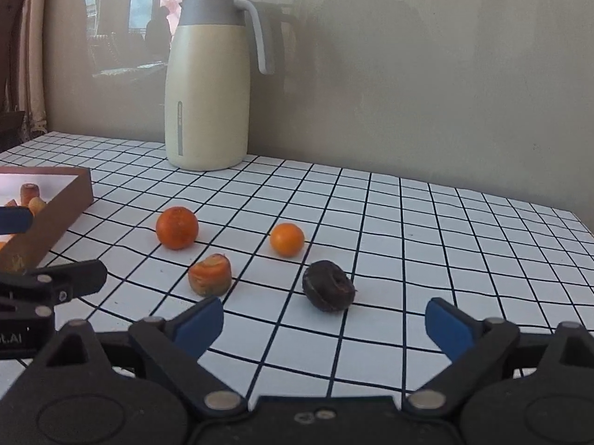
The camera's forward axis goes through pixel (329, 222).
Query: How is the jug positioned relative to the camera? Give its x, y, z in centimeters, where the axes are x right, y up, z backward.
Result: (-16.1, 17.1, -43.0)
